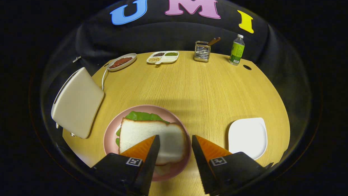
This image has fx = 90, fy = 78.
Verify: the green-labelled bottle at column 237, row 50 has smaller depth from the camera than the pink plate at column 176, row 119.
no
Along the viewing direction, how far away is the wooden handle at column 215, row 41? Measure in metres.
roughly 0.272 metres
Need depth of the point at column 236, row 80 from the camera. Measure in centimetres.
roughly 29.7 centimetres
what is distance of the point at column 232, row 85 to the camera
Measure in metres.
roughly 0.277 metres
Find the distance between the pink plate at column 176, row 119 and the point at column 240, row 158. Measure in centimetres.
roughly 14.3 centimetres
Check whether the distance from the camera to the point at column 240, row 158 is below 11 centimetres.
yes
